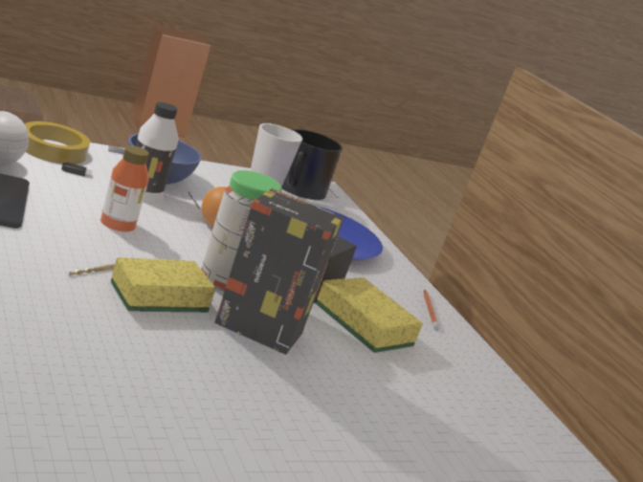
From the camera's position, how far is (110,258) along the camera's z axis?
43.26 inches

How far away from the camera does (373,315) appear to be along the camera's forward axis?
1108 millimetres

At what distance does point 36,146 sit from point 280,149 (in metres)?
0.35

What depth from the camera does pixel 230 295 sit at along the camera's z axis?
102.2 cm

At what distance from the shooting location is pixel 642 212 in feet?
4.55

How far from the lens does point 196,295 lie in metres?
1.03

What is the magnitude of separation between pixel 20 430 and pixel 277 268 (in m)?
0.33

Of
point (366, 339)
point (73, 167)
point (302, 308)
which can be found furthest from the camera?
point (73, 167)

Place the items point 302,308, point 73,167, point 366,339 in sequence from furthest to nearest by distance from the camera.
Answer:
point 73,167 > point 366,339 > point 302,308

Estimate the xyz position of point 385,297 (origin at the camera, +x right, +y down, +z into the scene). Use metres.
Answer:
(0.079, 0.071, 1.164)

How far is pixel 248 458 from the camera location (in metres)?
0.83

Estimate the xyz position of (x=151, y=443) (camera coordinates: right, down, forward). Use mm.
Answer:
(-148, 177, 810)

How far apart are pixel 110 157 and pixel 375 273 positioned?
43.7 centimetres

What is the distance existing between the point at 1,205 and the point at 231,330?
330 mm

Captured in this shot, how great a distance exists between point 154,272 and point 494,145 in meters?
0.87

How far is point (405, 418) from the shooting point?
38.78 inches

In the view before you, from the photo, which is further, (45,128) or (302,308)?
(45,128)

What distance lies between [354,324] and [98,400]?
36.9 centimetres

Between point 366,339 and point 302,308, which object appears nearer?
point 302,308

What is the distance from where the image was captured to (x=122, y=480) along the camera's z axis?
754 millimetres

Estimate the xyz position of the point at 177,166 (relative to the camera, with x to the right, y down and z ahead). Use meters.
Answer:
(-0.206, -0.106, 1.329)

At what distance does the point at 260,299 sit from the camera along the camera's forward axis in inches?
39.89
